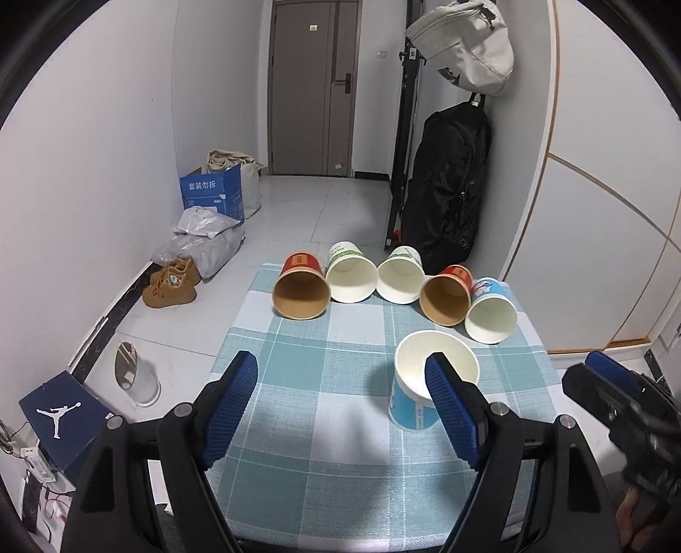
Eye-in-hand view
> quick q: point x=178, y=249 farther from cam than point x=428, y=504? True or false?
true
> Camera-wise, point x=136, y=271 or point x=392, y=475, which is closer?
point x=392, y=475
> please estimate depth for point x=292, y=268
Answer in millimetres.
312
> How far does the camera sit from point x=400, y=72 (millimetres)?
1764
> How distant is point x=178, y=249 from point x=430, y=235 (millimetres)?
1073
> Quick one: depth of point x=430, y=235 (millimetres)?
619
